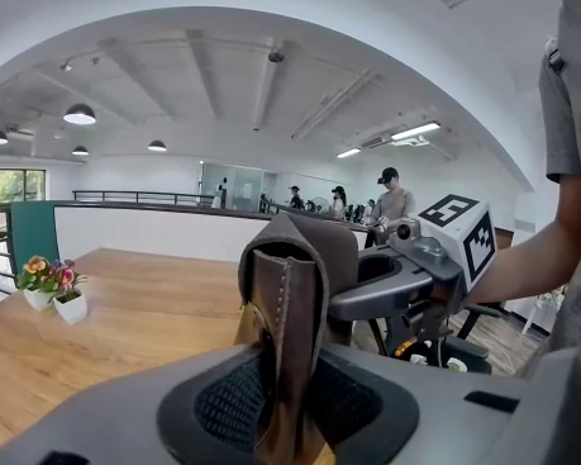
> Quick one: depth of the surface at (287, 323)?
Roughly 0.08 m
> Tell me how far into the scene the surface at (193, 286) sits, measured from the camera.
Roughly 0.60 m
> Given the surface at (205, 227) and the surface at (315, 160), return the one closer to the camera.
The surface at (205, 227)
